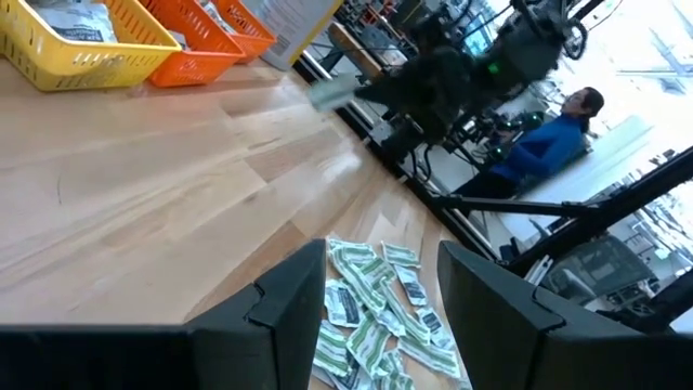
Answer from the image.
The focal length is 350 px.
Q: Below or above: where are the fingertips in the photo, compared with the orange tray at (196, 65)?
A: below
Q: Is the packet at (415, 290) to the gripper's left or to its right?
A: right
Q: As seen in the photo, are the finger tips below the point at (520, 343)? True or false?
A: false
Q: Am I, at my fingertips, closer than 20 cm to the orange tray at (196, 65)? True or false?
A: false
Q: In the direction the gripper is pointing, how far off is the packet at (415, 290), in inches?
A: 11
